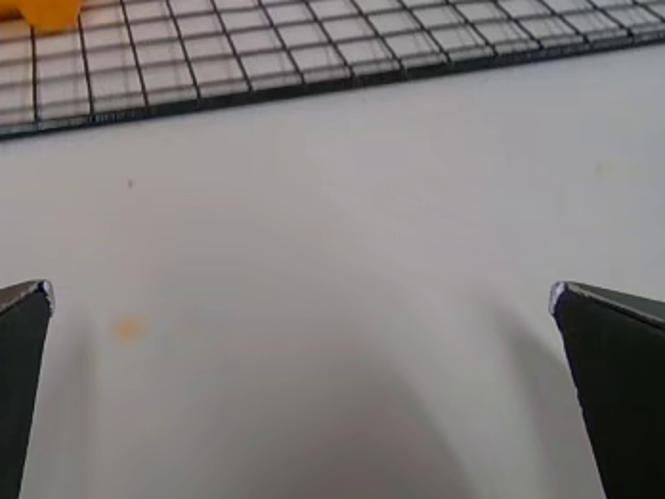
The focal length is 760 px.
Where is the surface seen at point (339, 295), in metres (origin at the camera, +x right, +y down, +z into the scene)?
(0.001, 0.008, 0.137)

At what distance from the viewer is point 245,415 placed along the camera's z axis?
0.118 meters

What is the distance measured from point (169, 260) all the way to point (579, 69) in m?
0.116

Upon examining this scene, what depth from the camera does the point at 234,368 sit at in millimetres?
124

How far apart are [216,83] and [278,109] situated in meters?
0.018

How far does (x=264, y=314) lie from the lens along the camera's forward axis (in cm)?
13.3

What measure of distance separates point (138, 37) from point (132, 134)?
1.64 inches

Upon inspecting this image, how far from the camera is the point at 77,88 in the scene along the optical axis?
0.181 m

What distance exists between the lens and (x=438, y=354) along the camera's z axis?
0.129 meters

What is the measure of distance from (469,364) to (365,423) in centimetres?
2.1

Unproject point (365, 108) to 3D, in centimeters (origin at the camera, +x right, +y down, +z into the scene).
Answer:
(0.7, -3.3, 18.0)

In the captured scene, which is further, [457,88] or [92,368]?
[457,88]

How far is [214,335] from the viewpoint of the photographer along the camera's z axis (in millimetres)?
129

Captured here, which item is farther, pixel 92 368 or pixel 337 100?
pixel 337 100

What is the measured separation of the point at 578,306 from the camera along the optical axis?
0.107m

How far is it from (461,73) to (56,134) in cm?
9.9

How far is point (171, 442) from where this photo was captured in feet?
0.372

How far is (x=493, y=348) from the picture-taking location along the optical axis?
130mm

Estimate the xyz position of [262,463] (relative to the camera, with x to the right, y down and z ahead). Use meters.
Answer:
(-0.011, 0.032, 0.112)

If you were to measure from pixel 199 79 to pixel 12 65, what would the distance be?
0.050m
